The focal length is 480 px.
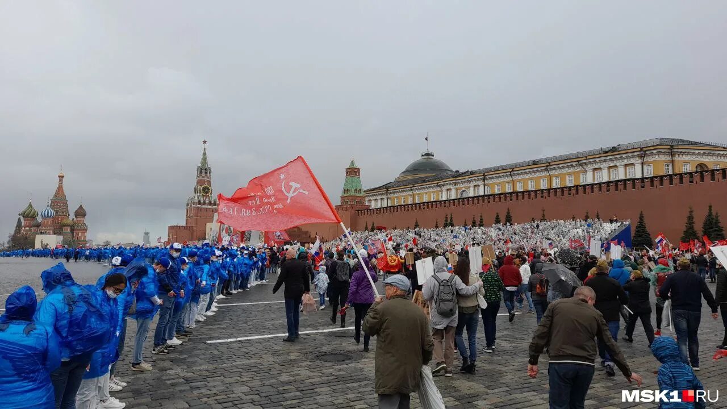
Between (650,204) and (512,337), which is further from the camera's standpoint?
(650,204)

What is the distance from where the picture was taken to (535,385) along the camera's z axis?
6000 mm

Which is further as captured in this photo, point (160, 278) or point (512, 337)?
point (512, 337)

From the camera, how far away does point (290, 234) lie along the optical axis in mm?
69938

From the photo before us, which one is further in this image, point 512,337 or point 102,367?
point 512,337

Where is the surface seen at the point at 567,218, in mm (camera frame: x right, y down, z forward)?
(16796, 1145, 39562)

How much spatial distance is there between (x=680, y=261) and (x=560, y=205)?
35200 millimetres

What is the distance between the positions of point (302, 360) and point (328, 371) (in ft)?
2.40

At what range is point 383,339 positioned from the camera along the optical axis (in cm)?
409

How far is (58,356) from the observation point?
324 centimetres

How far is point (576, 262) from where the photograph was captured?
14281 millimetres

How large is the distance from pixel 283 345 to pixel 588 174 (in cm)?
4925

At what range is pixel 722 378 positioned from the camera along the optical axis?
21.0 feet

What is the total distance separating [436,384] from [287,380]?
1905mm

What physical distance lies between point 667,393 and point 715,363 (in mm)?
4735

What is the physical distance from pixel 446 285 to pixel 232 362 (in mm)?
3391

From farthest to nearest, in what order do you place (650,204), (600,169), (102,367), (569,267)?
(600,169) → (650,204) → (569,267) → (102,367)

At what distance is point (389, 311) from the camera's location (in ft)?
13.6

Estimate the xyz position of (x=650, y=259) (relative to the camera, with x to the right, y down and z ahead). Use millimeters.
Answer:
(9258, 1767, 15508)

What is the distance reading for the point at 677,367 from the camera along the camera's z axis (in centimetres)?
356

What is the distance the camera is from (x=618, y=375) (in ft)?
21.7

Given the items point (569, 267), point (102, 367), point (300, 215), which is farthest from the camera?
point (569, 267)

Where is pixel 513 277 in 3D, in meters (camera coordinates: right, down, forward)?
(3.51, 1.71, 11.25)
